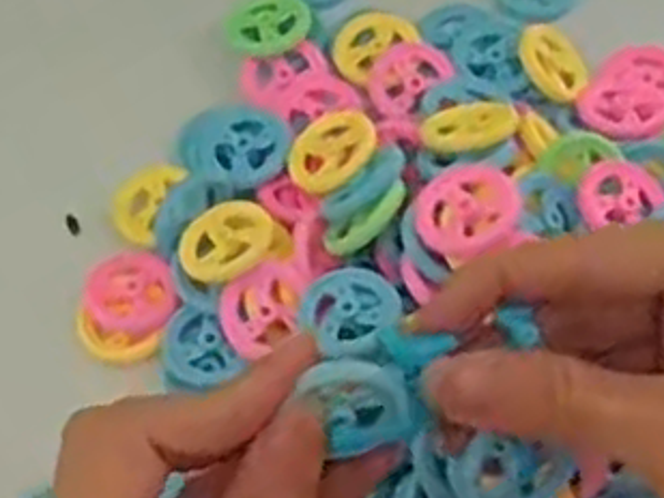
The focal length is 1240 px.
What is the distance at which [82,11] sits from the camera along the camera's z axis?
0.440 meters

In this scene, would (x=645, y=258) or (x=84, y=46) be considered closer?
(x=645, y=258)

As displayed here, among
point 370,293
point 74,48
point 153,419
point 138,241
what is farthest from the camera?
point 74,48

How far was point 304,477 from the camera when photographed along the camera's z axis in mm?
267

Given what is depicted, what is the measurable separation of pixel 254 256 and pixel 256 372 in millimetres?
118

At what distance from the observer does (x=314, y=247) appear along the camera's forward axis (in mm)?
371

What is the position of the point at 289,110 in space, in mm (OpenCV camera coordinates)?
(-14, -46, 411)

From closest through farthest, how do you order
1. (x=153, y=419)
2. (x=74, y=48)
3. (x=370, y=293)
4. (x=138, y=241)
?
1. (x=153, y=419)
2. (x=370, y=293)
3. (x=138, y=241)
4. (x=74, y=48)

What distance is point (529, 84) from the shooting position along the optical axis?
1.352ft

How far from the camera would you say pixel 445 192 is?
357 mm

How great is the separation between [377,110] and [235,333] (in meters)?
0.094

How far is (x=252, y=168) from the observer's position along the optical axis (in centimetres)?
39.5

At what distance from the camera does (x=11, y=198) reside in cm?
40.3

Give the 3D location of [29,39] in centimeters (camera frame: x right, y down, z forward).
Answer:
(-10.6, -7.3, 43.4)

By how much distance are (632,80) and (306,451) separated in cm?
21.5

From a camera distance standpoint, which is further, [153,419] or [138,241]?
[138,241]

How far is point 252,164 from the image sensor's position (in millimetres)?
396

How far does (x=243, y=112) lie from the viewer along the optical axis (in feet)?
1.342

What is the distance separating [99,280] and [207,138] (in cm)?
5.9

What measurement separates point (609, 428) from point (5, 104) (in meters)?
0.253

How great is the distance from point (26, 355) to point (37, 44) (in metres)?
0.114

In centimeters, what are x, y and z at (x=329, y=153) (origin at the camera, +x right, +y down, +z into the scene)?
(-0.1, -3.0, 38.8)

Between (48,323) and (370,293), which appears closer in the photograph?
(370,293)
